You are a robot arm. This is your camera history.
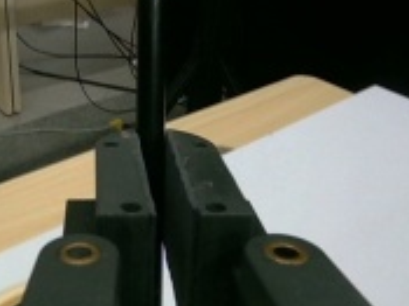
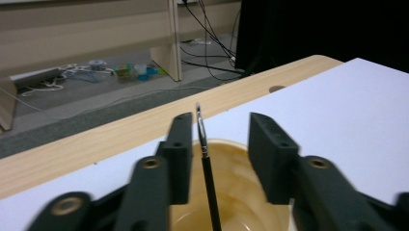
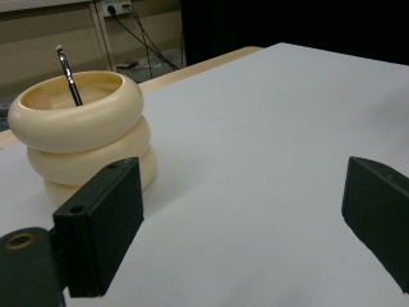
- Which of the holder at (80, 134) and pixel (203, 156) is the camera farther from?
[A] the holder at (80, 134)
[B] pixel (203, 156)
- [B] pixel (203, 156)
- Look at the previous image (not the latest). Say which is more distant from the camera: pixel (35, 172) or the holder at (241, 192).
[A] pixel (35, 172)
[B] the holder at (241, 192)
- [A] pixel (35, 172)
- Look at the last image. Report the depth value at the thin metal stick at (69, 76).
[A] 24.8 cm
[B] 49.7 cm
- [A] 24.8 cm
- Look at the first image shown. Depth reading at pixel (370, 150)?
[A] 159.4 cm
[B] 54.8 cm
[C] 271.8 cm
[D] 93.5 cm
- [B] 54.8 cm
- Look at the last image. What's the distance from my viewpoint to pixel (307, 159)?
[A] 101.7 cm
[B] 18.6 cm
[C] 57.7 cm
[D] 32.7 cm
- [D] 32.7 cm
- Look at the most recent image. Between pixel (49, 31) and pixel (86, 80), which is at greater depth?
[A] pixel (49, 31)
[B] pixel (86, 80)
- [A] pixel (49, 31)
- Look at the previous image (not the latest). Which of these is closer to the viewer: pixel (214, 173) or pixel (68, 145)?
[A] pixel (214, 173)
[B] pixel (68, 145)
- [A] pixel (214, 173)
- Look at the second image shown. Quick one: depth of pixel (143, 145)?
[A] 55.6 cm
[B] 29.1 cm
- [B] 29.1 cm
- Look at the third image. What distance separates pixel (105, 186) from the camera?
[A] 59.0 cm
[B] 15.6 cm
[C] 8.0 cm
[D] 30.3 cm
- [C] 8.0 cm
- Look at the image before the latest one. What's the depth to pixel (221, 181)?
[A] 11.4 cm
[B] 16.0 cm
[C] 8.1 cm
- [B] 16.0 cm
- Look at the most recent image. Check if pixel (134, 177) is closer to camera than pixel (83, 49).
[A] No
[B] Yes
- [B] Yes
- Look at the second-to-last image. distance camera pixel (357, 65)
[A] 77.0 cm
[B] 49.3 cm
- [B] 49.3 cm
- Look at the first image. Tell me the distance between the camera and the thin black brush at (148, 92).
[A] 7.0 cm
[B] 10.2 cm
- [B] 10.2 cm
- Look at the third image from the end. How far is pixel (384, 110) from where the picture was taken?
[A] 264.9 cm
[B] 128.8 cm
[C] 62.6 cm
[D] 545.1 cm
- [C] 62.6 cm
